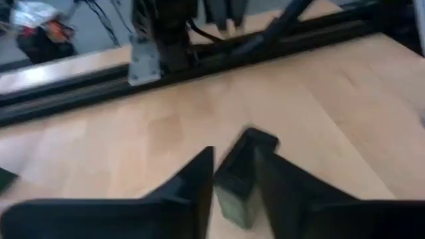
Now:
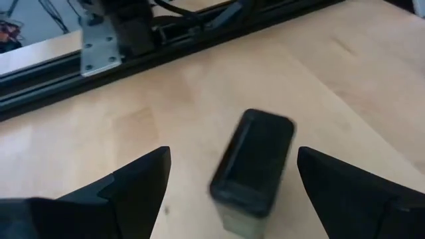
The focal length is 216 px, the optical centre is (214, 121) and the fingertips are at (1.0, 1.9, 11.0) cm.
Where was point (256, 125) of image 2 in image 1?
[251, 138]
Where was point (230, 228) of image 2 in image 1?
[225, 213]
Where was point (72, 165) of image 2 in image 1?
[114, 153]
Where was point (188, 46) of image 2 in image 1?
[215, 68]
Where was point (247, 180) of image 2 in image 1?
[238, 174]
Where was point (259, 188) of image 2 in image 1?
[244, 179]
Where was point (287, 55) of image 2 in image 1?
[298, 83]
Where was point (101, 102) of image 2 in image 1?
[141, 106]
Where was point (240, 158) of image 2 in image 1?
[236, 159]
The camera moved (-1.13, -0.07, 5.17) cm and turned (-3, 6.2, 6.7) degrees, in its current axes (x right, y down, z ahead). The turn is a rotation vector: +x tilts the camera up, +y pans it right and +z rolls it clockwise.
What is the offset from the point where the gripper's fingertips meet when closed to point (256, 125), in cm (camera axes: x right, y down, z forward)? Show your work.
Match in image 1: (251, 138)
Lens distortion: small
With the camera's turn undone = (251, 138) rotated by (3, -6.2, -6.7) degrees = (228, 124)
Shift in x = 228 − 256 = -28 px
Pixels from centre = 228 − 214 = 14 px
Depth = (focal length × move right − pixels from centre × move ahead) / shift = (216 × (-1.13) − 14 × 5.17) / (-28) = (-244.08 − 72.38) / (-28) = -316.46 / (-28) = 11.3 cm
Right of the camera = (x − centre x) × depth / focal length = (256 − 214) × 11.3 / 216 = 2.2 cm
Down from the camera = (y − centre y) × depth / focal length = (125 − 121) × 11.3 / 216 = 0.2 cm
From the fingertips = (right, down, depth) − fingertips = (2.2, 0.2, 11.3) − (1.0, 1.9, 11.0) = (1.2, -1.7, 0.3) cm
Between the fingers? maybe
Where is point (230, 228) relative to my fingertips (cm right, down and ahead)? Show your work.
Match in image 1: (225, 213)
Lens distortion: small
With the camera's turn undone = (225, 213) rotated by (3, -6.2, -6.7) degrees = (211, 199)
Shift in y = 199 − 228 = -29 px
Pixels from centre = 199 − 121 = 78 px
Depth = (focal length × move down − pixels from centre × move ahead) / shift = (216 × (-0.07) − 78 × 5.17) / (-29) = (-15.12 − 403.26) / (-29) = -418.38 / (-29) = 14.4 cm
Right of the camera = (x − centre x) × depth / focal length = (230 − 214) × 14.4 / 216 = 1.1 cm
Down from the camera = (y − centre y) × depth / focal length = (228 − 121) × 14.4 / 216 = 7.1 cm
From the fingertips = (right, down, depth) − fingertips = (1.1, 7.1, 14.4) − (1.0, 1.9, 11.0) = (0.1, 5.2, 3.4) cm
Between the fingers? no
